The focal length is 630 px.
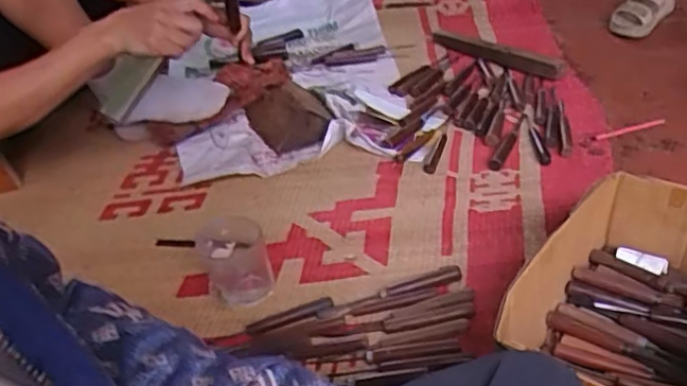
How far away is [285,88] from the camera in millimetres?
1195

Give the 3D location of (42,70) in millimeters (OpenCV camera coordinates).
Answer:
(-397, -159, 990)

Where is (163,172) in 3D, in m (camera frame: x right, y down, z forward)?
(-0.296, -0.028, 1.175)

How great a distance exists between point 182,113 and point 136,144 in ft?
0.390

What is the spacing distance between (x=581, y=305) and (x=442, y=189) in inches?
13.80

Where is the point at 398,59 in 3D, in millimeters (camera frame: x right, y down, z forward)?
(128, -285, 1416)

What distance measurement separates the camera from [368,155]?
1115 mm

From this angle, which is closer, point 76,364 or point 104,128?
point 76,364

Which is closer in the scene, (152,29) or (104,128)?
(152,29)

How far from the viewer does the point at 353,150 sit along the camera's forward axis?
3.689 ft

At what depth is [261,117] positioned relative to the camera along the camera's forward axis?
1.230 metres

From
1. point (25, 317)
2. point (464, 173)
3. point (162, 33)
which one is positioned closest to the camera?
point (25, 317)

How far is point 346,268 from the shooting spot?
928mm

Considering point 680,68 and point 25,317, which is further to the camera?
point 680,68

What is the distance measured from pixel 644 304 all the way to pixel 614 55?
2.387 ft

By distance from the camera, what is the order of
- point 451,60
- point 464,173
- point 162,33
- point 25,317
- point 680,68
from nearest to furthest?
point 25,317
point 162,33
point 464,173
point 680,68
point 451,60

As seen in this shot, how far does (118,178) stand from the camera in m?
1.175

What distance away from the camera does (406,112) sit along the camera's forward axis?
118.0 centimetres

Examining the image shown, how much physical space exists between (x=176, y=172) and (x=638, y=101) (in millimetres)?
856

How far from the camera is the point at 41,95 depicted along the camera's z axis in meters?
0.999

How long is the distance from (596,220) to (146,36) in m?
0.649

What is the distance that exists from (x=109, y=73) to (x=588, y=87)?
2.768 feet

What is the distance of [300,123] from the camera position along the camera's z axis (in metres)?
1.162
